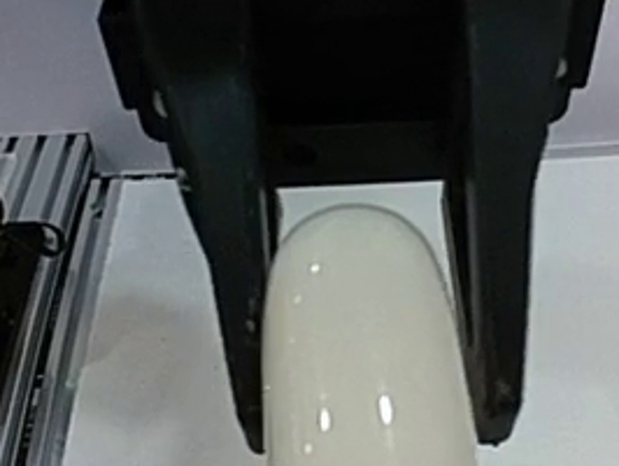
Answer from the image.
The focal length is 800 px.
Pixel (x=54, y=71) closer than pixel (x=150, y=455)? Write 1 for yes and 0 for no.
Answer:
0
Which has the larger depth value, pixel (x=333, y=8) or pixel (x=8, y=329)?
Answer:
pixel (x=8, y=329)
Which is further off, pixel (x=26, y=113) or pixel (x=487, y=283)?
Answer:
pixel (x=26, y=113)
